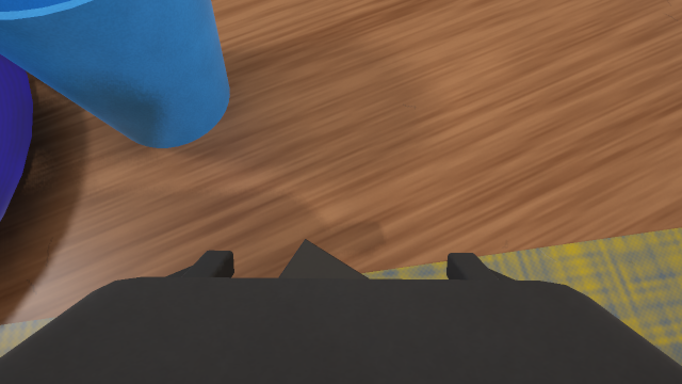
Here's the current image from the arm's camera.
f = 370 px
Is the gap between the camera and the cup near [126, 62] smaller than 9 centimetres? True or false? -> false
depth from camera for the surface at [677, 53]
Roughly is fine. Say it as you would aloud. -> twenty centimetres
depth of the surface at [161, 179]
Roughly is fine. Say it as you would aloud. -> seventeen centimetres
